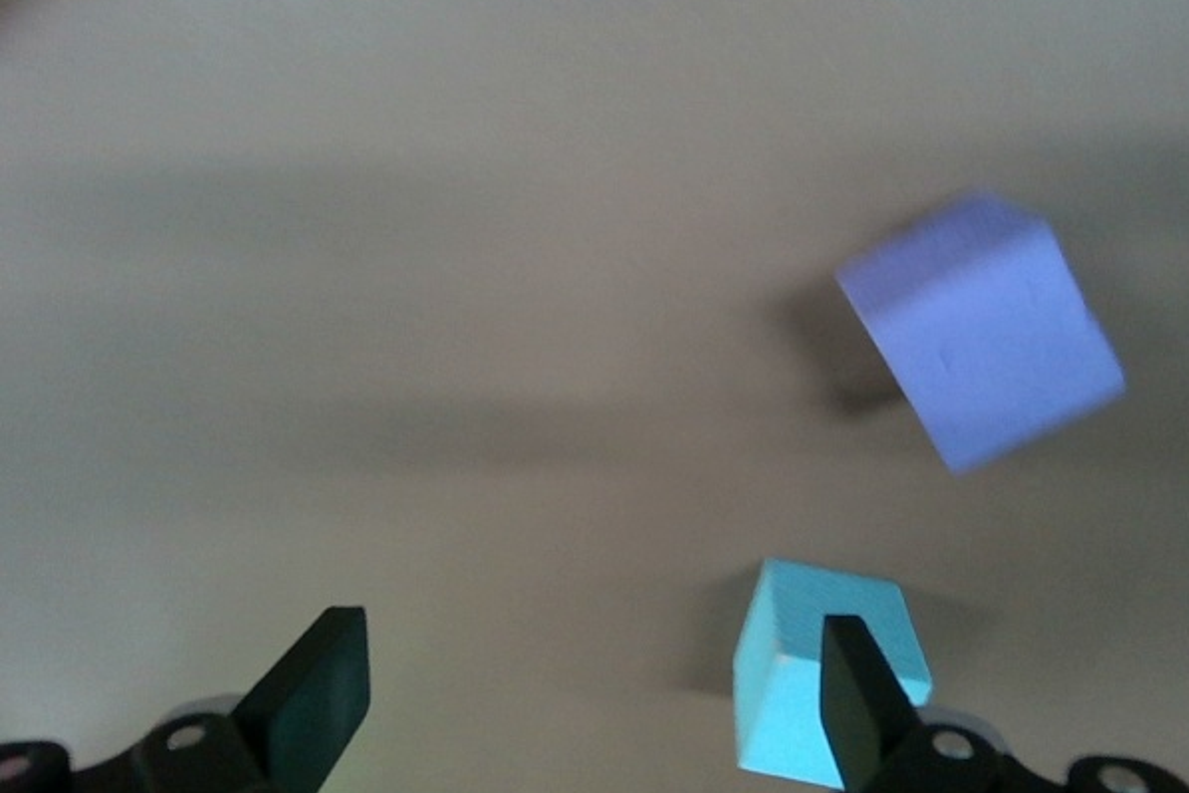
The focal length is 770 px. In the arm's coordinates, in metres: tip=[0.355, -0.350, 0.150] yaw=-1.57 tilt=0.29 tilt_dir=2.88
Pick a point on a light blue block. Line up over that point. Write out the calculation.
Light blue block: pixel (781, 740)
Where the gripper would land: (646, 376)
Offset right in the image: about 0.054 m
Offset up in the image: about -0.127 m
Image right, in the arm's axes = (cos(yaw), sin(yaw)) = (cos(-1.57), sin(-1.57)) = (0.001, -1.000)
Image up, in the arm's axes = (-sin(yaw), cos(yaw)) = (1.000, 0.001)
Move = offset right * image right + offset up * image up = 0.054 * (0.001, -1.000) + (-0.127) * (1.000, 0.001) = (-0.127, -0.054) m
Goal = tip + move = (0.355, -0.350) + (-0.127, -0.054) = (0.228, -0.404) m
Distance to move = sqrt((-0.127)^2 + (-0.054)^2) = 0.138 m
Lined up before the move (within 0.02 m)? 0.138 >= 0.02, so no
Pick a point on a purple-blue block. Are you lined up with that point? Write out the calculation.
Purple-blue block: pixel (970, 307)
Where the gripper would land: (646, 376)
Offset right in the image: about 0.100 m
Offset up in the image: about 0.049 m
Image right, in the arm's axes = (cos(yaw), sin(yaw)) = (cos(-1.57), sin(-1.57)) = (0.001, -1.000)
Image up, in the arm's axes = (-sin(yaw), cos(yaw)) = (1.000, 0.001)
Move = offset right * image right + offset up * image up = 0.100 * (0.001, -1.000) + 0.049 * (1.000, 0.001) = (0.049, -0.100) m
Goal = tip + move = (0.355, -0.350) + (0.049, -0.100) = (0.404, -0.450) m
Distance to move = sqrt(0.049^2 + (-0.100)^2) = 0.111 m
Lined up (within 0.02 m)? 0.111 >= 0.02, so no
